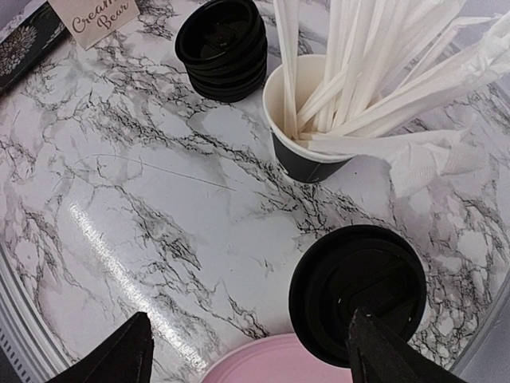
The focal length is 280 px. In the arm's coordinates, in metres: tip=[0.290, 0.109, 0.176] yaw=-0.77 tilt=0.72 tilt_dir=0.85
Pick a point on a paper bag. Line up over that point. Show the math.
Paper bag: at (91, 20)
Spot straight below the gripper: (258, 289)
Gap right in the image: about -0.239 m
Gap up in the image: about 0.357 m
Image right, in the arm's axes = (cos(yaw), sin(yaw)) = (cos(-0.77), sin(-0.77)) = (0.718, -0.696)
Image up, in the arm's axes = (-sin(yaw), cos(yaw)) = (0.696, 0.718)
Move = gap right * image right + gap up * image up = -0.239 * (0.718, -0.696) + 0.357 * (0.696, 0.718) = (0.077, 0.423) m
Goal = tip + move = (0.290, 0.109) + (0.077, 0.423) = (0.367, 0.532) m
Length of the move = sqrt(0.077^2 + 0.423^2) = 0.430 m
Lined up before moving (within 0.02 m)? 0.430 >= 0.02, so no
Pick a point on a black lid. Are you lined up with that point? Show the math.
Black lid: at (360, 266)
Spot straight below the gripper: (258, 289)
Gap right in the image: about 0.059 m
Gap up in the image: about 0.021 m
Image right, in the arm's axes = (cos(yaw), sin(yaw)) = (cos(-0.77), sin(-0.77)) = (0.718, -0.696)
Image up, in the arm's axes = (-sin(yaw), cos(yaw)) = (0.696, 0.718)
Move = gap right * image right + gap up * image up = 0.059 * (0.718, -0.696) + 0.021 * (0.696, 0.718) = (0.057, -0.026) m
Goal = tip + move = (0.290, 0.109) + (0.057, -0.026) = (0.347, 0.083) m
Length of the move = sqrt(0.057^2 + (-0.026)^2) = 0.063 m
Lined up (within 0.02 m)? 0.063 >= 0.02, so no
